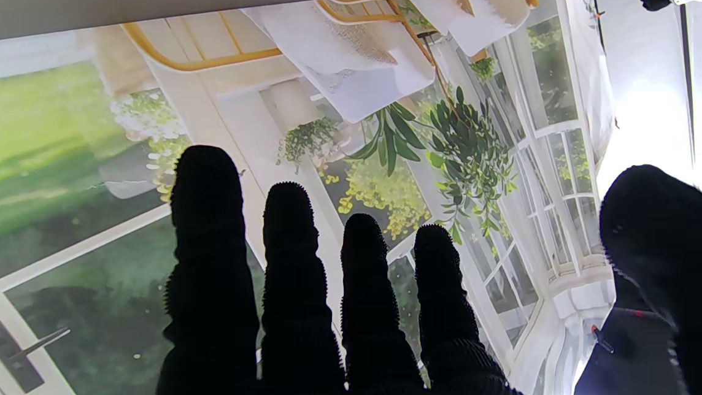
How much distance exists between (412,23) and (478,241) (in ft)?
1.55

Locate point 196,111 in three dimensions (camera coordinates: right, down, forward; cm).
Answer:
(-19.6, -11.0, 43.0)

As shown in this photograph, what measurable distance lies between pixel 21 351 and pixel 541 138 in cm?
108.4

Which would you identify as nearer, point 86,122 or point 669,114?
point 86,122

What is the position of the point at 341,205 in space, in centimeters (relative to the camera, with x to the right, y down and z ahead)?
(-1.4, 1.3, 52.6)

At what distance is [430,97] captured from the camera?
2.231 feet

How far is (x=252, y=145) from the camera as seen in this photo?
0.47 metres

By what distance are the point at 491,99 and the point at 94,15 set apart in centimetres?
76.7

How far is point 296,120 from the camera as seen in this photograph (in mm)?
505

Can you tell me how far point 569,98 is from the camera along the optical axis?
913 mm

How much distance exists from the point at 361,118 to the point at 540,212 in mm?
582

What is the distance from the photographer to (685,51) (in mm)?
1746

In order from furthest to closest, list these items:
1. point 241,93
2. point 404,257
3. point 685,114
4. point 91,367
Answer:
point 685,114, point 404,257, point 241,93, point 91,367

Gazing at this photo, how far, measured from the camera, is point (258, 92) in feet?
1.57

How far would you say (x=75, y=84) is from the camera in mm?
363

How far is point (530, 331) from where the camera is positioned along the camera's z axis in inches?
29.35

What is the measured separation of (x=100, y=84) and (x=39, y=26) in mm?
69

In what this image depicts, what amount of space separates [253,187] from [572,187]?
3.149 ft

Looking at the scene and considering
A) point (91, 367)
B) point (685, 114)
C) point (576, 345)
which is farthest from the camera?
point (685, 114)

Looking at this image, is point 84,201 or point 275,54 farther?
point 275,54

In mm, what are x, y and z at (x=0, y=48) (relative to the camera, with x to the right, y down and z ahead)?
(-345, -147, 331)

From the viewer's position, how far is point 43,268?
0.34 metres

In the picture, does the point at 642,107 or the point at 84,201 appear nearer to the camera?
the point at 84,201
